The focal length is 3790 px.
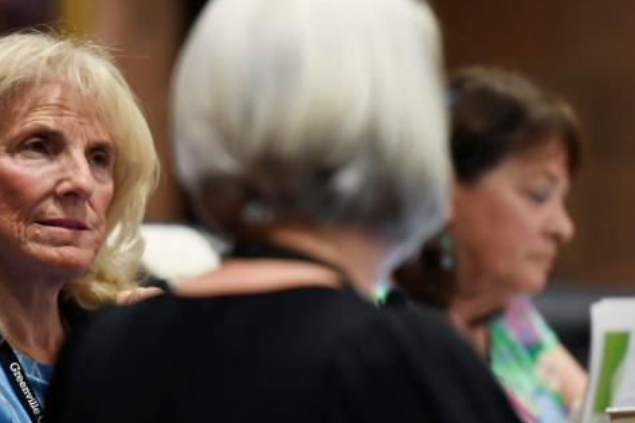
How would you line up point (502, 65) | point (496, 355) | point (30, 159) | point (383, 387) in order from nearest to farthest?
1. point (383, 387)
2. point (30, 159)
3. point (496, 355)
4. point (502, 65)

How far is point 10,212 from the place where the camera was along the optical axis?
5.06 m

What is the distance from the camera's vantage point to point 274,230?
10.1 ft

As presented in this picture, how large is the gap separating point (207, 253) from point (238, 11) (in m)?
5.46

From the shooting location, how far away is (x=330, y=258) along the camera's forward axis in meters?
3.06

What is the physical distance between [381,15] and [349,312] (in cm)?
25

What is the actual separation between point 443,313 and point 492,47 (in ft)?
26.8

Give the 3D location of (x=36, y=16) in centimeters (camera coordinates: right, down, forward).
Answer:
(-86, -59, 1157)

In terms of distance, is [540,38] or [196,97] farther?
[540,38]

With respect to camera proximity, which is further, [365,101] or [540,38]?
[540,38]

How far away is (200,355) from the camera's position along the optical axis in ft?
9.98

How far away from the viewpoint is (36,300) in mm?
5193

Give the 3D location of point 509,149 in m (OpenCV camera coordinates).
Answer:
(0.36, -0.12, 7.13)

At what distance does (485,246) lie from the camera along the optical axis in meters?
7.12

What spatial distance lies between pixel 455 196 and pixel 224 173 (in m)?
4.17

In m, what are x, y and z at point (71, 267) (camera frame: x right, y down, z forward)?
(-0.33, 0.08, 5.15)

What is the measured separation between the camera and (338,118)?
116 inches

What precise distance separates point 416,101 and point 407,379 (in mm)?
240

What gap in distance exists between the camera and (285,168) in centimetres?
299

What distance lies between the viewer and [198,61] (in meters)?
3.08

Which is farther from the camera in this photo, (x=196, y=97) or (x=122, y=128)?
(x=122, y=128)

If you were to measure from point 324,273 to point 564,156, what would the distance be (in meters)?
4.25

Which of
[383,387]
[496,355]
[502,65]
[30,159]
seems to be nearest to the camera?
[383,387]
